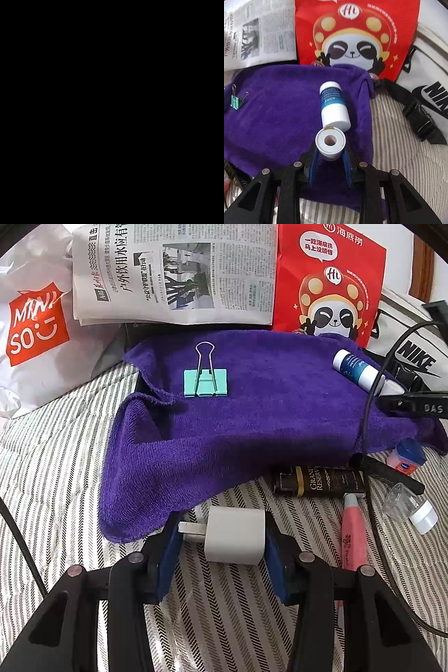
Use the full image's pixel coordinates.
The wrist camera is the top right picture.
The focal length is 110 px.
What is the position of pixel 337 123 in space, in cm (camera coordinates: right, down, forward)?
(0.1, 1.3, 12.2)

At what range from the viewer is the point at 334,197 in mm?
91

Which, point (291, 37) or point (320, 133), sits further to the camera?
point (291, 37)

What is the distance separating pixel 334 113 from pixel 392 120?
11.7 centimetres

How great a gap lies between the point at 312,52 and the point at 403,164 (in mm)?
259

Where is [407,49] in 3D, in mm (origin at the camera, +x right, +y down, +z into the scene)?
(143, -125, 147)

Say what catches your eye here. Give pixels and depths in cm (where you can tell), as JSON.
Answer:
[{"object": "purple towel", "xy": [280, 106], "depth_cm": 16.6}, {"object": "white roll", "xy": [330, 144]}]

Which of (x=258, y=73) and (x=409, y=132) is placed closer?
(x=409, y=132)

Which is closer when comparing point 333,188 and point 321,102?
point 333,188

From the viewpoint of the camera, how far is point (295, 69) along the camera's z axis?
19.7cm

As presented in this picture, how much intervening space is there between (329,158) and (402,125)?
15.3cm

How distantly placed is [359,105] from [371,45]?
0.116 meters

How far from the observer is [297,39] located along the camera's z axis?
16.6cm

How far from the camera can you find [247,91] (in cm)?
18.6

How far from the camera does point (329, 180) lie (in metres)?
0.106

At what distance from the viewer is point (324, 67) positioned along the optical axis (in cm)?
19.3

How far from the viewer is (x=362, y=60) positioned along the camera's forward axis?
0.186 metres

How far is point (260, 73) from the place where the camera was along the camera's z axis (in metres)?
0.199
